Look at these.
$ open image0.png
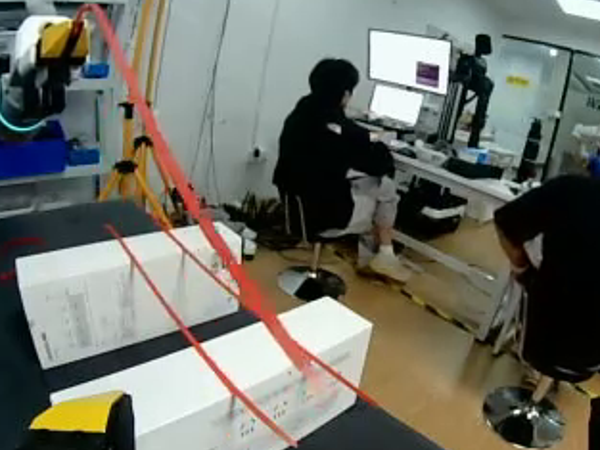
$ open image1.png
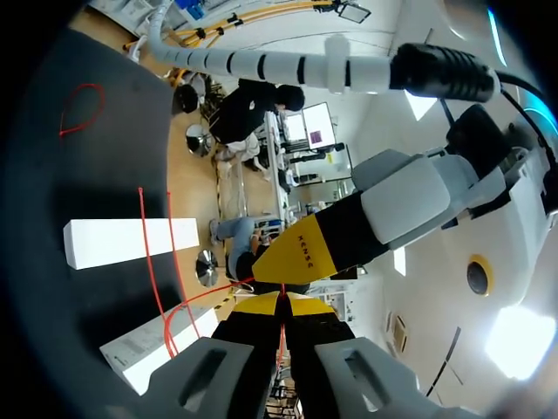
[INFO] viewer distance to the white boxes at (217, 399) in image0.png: 26 centimeters
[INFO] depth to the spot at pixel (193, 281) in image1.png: 142 centimeters
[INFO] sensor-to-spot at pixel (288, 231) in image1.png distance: 8 centimeters
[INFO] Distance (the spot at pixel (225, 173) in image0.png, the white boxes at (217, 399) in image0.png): 283 centimeters
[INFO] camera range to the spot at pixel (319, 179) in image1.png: 567 centimeters
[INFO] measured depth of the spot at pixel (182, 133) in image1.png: 150 centimeters
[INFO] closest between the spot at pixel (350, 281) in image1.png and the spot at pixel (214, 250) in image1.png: The spot at pixel (214, 250) in image1.png
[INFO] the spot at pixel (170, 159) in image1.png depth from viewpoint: 134 centimeters
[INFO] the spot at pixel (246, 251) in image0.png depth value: 235 centimeters
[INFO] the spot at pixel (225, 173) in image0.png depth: 299 centimeters
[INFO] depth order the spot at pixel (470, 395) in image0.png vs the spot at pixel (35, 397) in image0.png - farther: The spot at pixel (470, 395) in image0.png
